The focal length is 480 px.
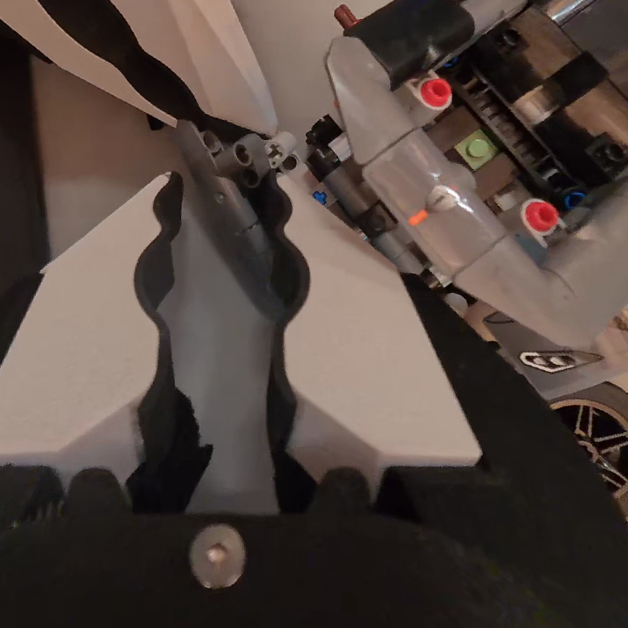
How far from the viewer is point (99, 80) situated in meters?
0.125

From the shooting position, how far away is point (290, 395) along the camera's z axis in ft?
0.245

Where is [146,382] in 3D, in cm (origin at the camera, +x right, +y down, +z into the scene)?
(-2.6, 1.0, 7.1)

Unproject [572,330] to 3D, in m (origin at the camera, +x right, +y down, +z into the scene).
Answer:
(0.042, 0.001, 0.096)

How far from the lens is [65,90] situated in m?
0.159

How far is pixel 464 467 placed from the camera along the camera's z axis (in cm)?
7.2

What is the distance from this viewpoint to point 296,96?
0.525 feet

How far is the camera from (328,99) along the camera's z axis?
0.161 meters

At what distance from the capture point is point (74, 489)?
0.059m

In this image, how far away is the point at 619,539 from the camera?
0.068 meters

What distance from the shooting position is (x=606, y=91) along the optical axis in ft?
0.389
